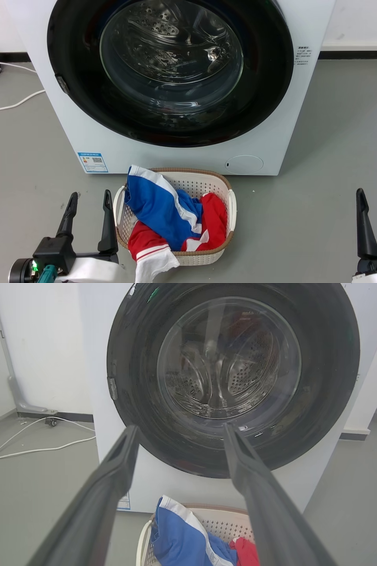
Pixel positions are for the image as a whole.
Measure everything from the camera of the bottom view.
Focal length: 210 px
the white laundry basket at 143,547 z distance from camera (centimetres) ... 45.5
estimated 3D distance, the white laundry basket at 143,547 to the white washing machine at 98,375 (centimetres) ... 38.1
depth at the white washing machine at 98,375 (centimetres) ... 45.7
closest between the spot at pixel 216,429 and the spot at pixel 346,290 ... spot at pixel 346,290
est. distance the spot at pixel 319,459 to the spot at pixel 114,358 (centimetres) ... 55.1
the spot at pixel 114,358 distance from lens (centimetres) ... 40.5
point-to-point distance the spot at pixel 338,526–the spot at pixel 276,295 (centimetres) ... 76.2
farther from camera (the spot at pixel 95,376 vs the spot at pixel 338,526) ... spot at pixel 338,526
